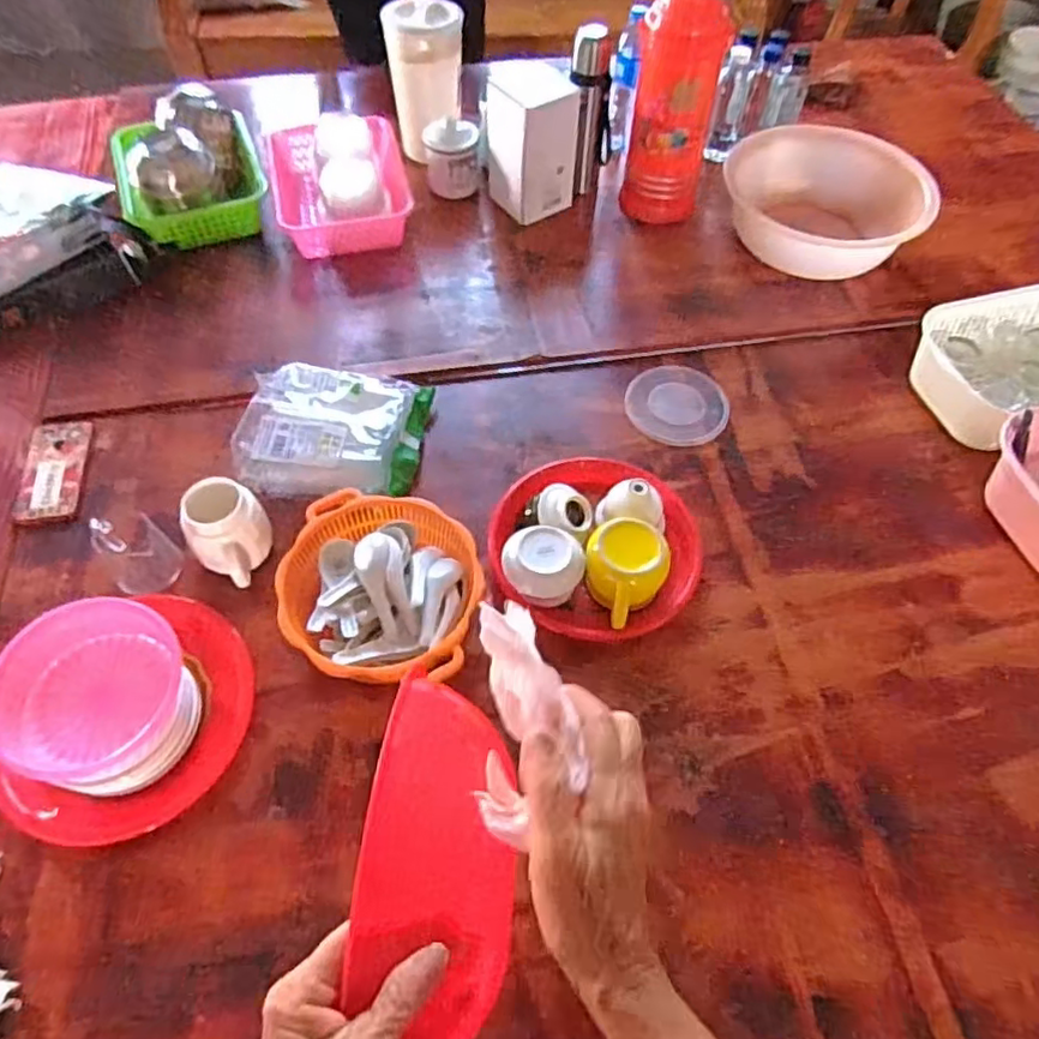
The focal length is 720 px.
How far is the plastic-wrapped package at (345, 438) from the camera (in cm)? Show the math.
Edge pixels: (233, 432), (427, 432)
Real size ≈ 25.5 cm
Size in pixels = 427 − 233 = 194 px
Depth = focal length × real size ÷ size in pixels = 720 × 25.5 ÷ 194 = 94.6 cm
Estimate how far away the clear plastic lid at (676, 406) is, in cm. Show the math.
Edge pixels: (623, 406), (729, 406)
Real size ≈ 15.1 cm
Size in pixels = 729 − 623 = 106 px
Depth = focal length × real size ÷ size in pixels = 720 × 15.1 ÷ 106 = 102.6 cm
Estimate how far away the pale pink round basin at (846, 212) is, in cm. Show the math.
Edge pixels: (729, 199), (942, 199)
Real size ≈ 34.3 cm
Size in pixels = 942 − 729 = 213 px
Depth = focal length × real size ÷ size in pixels = 720 × 34.3 ÷ 213 = 115.9 cm
